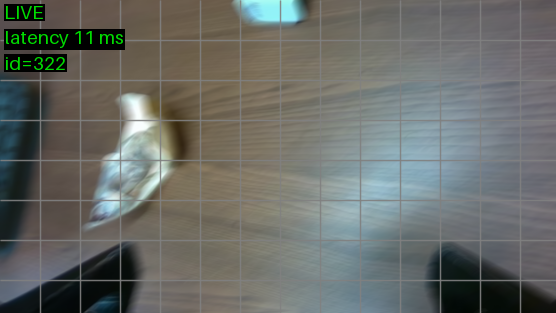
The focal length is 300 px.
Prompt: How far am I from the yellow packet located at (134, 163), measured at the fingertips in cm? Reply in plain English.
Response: The Euclidean distance from the gripper fingertips to the yellow packet located at (134, 163) is 39.7 cm.

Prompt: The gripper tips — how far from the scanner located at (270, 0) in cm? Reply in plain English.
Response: The gap from the gripper tips to the scanner located at (270, 0) is around 37.9 cm.

